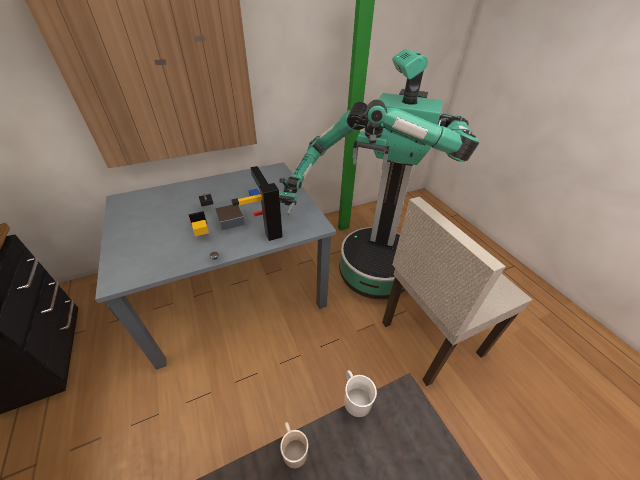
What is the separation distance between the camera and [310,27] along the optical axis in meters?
1.976

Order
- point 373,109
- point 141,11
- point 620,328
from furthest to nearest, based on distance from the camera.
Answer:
point 620,328
point 141,11
point 373,109

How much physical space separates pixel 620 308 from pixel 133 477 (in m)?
3.062

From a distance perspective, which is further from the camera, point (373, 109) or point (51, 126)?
point (51, 126)

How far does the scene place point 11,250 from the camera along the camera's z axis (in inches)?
64.39

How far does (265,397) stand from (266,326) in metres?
0.469

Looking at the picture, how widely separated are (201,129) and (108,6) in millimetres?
698

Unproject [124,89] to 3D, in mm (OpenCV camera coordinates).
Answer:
(-1081, -832, 1673)

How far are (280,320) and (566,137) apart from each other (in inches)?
91.89

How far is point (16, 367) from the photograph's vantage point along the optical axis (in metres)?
1.508

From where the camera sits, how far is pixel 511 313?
1.563 m

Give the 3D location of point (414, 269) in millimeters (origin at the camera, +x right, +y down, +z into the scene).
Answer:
(483, 151, 1545)

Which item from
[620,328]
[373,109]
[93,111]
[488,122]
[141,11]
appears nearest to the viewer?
[373,109]

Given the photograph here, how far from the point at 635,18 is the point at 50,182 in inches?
137.74

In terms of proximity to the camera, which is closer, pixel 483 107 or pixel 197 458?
pixel 197 458

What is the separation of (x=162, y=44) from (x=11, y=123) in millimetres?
938

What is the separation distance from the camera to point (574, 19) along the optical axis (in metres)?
1.859

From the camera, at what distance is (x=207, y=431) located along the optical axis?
161.5 cm

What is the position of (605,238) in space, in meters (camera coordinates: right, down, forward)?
(1.899, -0.010, 2.012)

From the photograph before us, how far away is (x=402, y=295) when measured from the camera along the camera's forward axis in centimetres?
232.1

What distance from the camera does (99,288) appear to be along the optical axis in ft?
4.546

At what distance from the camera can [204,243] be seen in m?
1.625

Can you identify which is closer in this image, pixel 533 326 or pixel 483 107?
pixel 533 326
